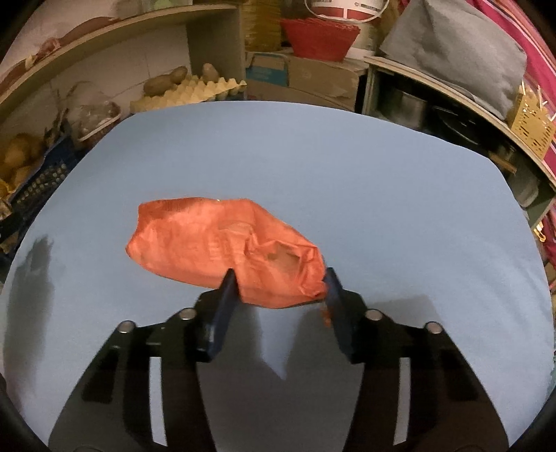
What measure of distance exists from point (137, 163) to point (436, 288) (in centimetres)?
31.7

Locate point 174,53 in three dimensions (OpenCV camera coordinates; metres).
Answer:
(-0.370, -0.603, 0.525)

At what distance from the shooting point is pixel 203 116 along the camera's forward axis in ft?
0.87

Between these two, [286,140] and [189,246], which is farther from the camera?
[286,140]

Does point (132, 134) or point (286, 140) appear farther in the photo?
point (132, 134)

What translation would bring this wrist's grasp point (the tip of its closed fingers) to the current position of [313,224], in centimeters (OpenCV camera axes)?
(2.4, -3.4, 2.2)

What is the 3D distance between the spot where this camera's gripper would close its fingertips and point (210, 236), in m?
0.05

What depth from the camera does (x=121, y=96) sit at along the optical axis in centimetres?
46.4

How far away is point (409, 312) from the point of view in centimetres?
10.8

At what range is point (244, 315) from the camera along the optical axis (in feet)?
0.37

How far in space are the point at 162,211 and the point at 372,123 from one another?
0.27 metres

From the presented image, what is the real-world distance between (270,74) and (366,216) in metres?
0.56

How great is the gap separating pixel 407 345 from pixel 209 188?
0.574 feet

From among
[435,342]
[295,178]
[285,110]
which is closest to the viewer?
[435,342]

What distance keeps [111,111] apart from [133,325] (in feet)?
1.81

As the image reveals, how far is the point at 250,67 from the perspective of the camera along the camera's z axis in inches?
21.08

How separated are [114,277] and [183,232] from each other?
0.07 metres

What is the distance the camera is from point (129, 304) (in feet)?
0.37

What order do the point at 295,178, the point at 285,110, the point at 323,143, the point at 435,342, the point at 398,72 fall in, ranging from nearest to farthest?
the point at 435,342
the point at 295,178
the point at 323,143
the point at 285,110
the point at 398,72

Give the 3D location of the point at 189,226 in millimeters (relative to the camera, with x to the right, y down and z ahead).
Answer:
(-61, 3, 142)

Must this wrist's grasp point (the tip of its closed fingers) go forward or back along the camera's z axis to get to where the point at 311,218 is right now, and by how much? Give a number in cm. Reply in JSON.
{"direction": "forward", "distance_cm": 2.6}

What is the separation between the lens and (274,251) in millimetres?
124

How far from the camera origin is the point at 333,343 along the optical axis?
101mm

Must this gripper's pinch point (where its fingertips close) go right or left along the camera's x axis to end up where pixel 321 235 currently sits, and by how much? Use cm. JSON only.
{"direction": "right", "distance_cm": 2.9}

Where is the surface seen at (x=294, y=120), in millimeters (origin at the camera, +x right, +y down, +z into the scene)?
(20, -124, 245)

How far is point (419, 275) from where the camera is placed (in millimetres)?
123

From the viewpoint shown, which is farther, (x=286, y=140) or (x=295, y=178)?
(x=286, y=140)
